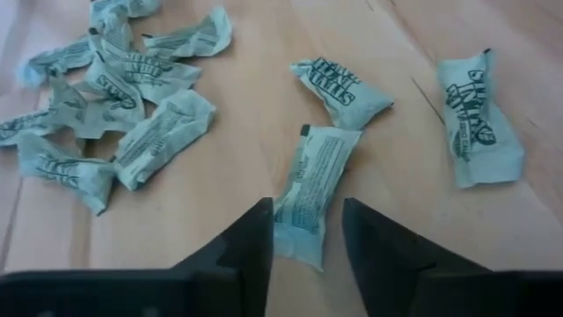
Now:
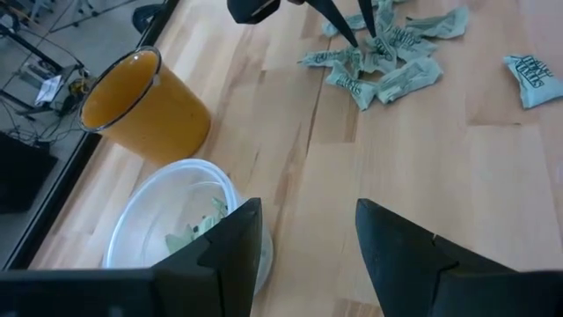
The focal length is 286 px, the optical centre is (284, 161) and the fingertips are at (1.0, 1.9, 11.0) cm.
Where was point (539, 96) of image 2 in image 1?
[357, 117]
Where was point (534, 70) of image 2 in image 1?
[335, 79]
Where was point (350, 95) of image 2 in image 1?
[70, 192]
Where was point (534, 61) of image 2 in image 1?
[329, 65]
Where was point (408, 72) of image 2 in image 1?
[162, 122]
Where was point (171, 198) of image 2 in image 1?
out of view
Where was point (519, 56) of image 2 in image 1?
[308, 63]
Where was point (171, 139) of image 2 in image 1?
out of view
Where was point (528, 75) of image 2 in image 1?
[329, 88]
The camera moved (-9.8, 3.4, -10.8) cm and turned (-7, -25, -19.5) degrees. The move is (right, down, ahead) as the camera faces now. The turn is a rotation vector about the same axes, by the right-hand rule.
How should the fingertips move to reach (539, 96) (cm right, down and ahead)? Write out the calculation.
In image 1: (357, 117)
Lens distortion: small
Corrected for the turn = (357, 117) rotated by (7, 25, 19.5) degrees = (542, 124)
Disparity in y = 124 - 96 = 28 px
Pixels from centre = 124 - 161 = -37 px
Depth = (focal length × move down - pixels from centre × move ahead) / disparity = (286 × 3.4 - (-37) × (-10.8)) / 28 = (972.4 - 399.6) / 28 = 572.8 / 28 = 20.5 cm
Right of the camera ≈ 18.6 cm
Down from the camera ≈ -4.7 cm
From the fingertips = (right, down, depth) - fingertips = (18.6, -4.7, 20.5) - (1.0, 1.9, 11.0) = (17.6, -6.6, 9.5) cm
Is that point where the fingertips would close? no
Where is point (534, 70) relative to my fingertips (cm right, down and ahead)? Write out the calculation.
In image 1: (335, 79)
Lens distortion: small
Corrected for the turn = (335, 79) rotated by (7, 25, 19.5) degrees = (531, 69)
Disparity in x = 531 - 534 = -3 px, too small to triangulate
Depth ≈ 20.9 cm
Right of the camera ≈ 18.5 cm
Down from the camera ≈ -6.7 cm
From the fingertips = (right, down, depth) - fingertips = (18.5, -6.7, 20.9) - (1.0, 1.9, 11.0) = (17.5, -8.6, 9.9) cm
Is that point where the fingertips would close? no
